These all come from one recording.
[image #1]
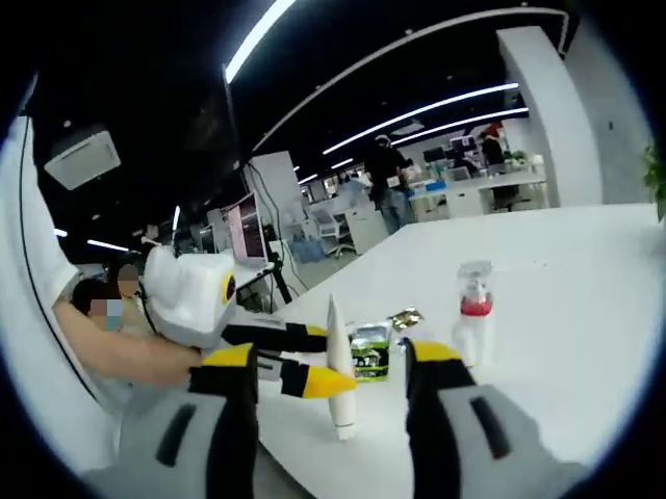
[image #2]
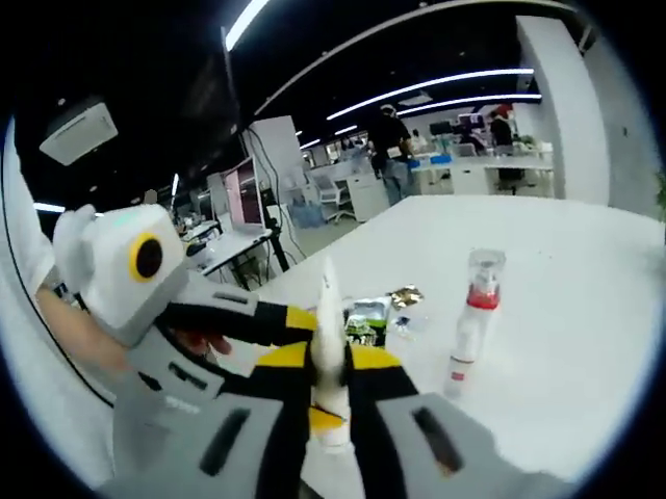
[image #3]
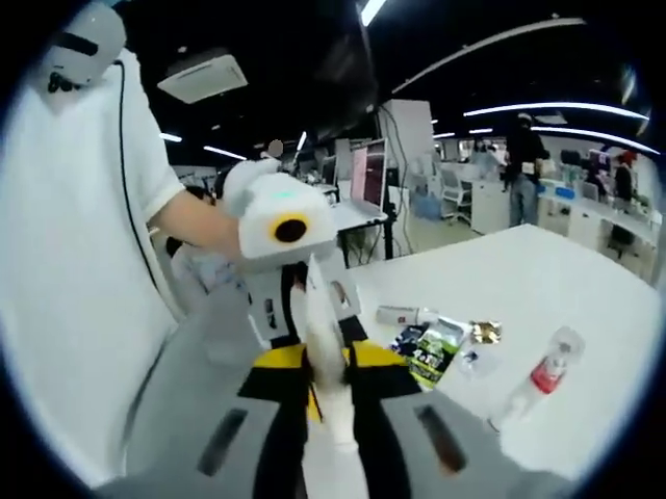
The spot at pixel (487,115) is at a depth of 10.5 feet.
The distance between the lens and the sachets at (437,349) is 1.0 feet.
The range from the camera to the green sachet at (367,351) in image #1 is 1.2 feet.
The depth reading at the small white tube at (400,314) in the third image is 1.3 feet.
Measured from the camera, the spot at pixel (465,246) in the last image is 2.2 feet away.
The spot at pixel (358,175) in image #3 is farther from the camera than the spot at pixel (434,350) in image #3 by 1.7 feet.
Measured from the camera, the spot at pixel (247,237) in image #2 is 2.2 feet away.
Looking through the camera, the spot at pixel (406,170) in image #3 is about 13.8 feet away.
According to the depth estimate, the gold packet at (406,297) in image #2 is 1.3 feet from the camera.
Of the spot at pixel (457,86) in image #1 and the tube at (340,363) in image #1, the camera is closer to the tube at (340,363) in image #1.
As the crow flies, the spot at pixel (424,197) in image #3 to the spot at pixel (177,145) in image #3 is 17.2 feet.
